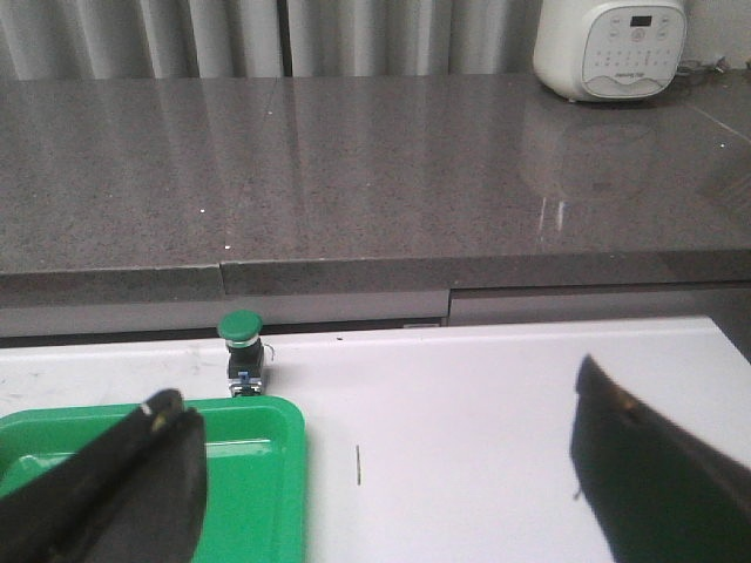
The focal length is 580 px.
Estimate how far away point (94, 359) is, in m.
0.58
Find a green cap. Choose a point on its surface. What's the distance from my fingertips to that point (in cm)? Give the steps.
Where the fingertips would meet: pixel (386, 426), depth ≈ 11.7 cm
Green cap: pixel (241, 325), depth ≈ 50.7 cm
Ahead = object depth - fingertip depth = 50.7 - 11.7 = 39.0 cm
Right of the fingertips ≈ -11.8 cm
Down from the fingertips ≈ 1.9 cm
Total distance = sqrt(ahead^2 + right^2 + down^2) = sqrt(39.0^2 + (-11.8)^2 + 1.9^2) = 40.8 cm
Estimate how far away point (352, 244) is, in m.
0.58
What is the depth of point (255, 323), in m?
0.51
